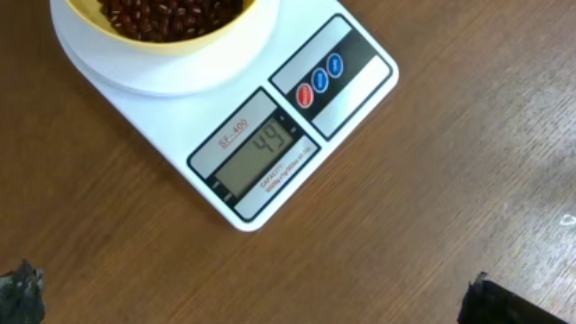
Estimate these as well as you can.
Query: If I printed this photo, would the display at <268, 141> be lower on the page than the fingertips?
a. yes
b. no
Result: b
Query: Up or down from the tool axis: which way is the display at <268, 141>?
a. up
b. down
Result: b
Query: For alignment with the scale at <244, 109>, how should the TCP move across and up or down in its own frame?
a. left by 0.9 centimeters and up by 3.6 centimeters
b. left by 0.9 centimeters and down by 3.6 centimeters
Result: b
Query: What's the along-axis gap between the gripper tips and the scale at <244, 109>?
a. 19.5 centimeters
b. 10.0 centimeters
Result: a
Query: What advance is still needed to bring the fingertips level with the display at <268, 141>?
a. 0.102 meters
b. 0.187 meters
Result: b
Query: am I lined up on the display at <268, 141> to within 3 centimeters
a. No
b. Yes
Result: a
